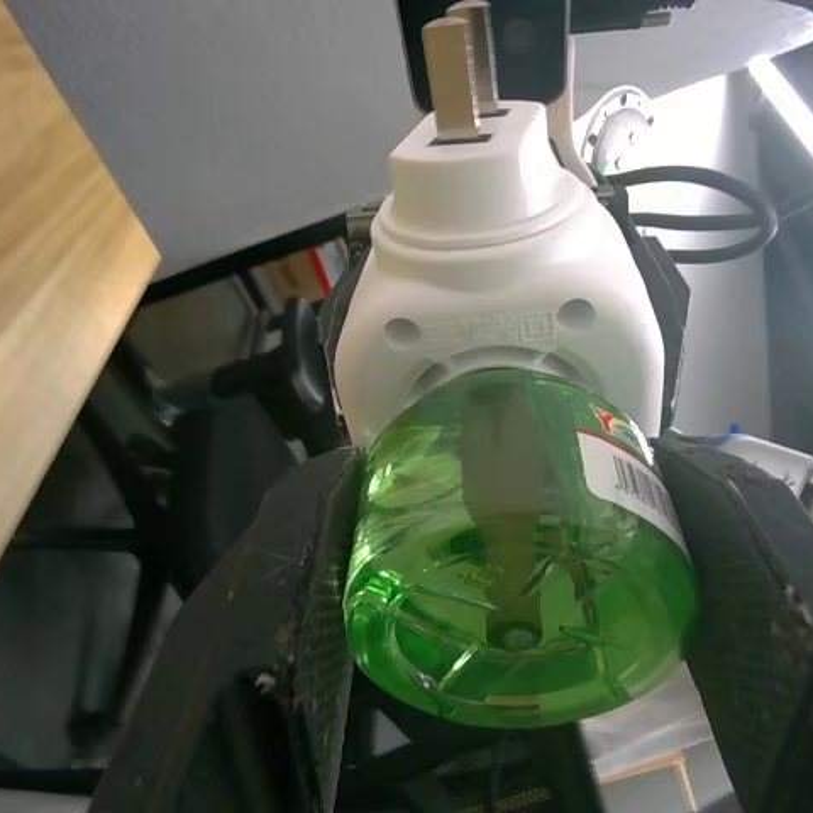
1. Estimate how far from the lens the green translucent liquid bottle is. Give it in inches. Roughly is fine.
The camera is 3 inches from the green translucent liquid bottle.
